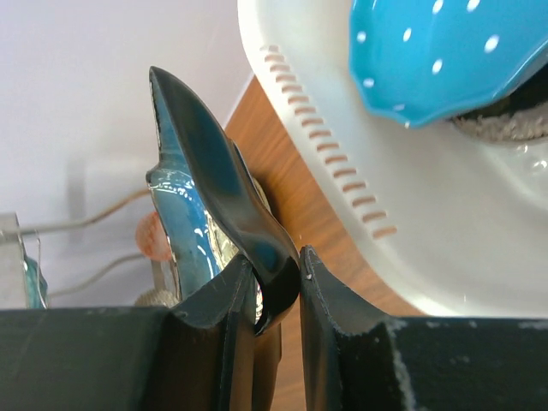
Camera-to-spot at pixel (513, 143) range? -> About 7.5 inches
Estimate the distance from the camera to the spot at pixel (430, 151). -> About 10.4 inches
Nearer to camera: the spot at pixel (513, 102), or the spot at pixel (327, 37)? -> The spot at pixel (513, 102)
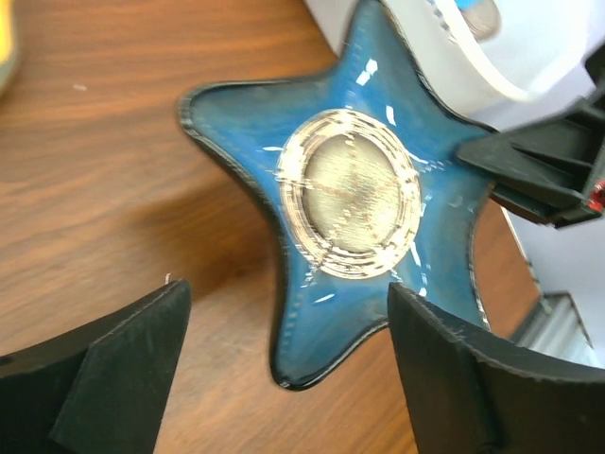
Camera-to-spot at pixel (545, 292) range? -> About 23.0 inches
Estimate the distance from the camera to the spot at pixel (52, 410). -> About 2.6 inches
Nearer to camera: the spot at pixel (549, 332), or the spot at pixel (267, 54)? -> The spot at pixel (267, 54)
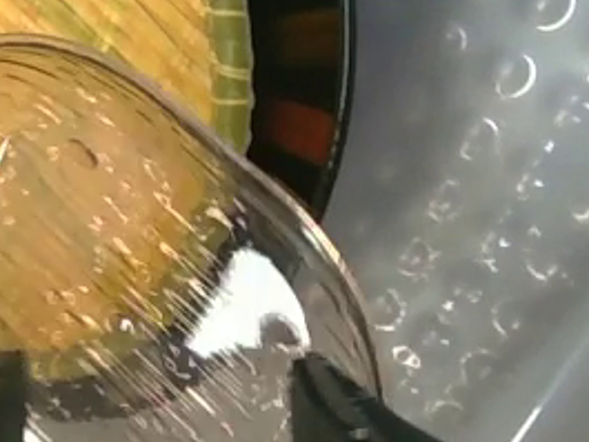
Camera-to-spot at pixel (418, 314) range? -> About 9.9 inches
Estimate the distance from the camera to the spot at pixel (454, 312). -> About 9.7 inches
Nearer to camera: the spot at pixel (374, 423), or the spot at pixel (547, 416)? -> The spot at pixel (374, 423)
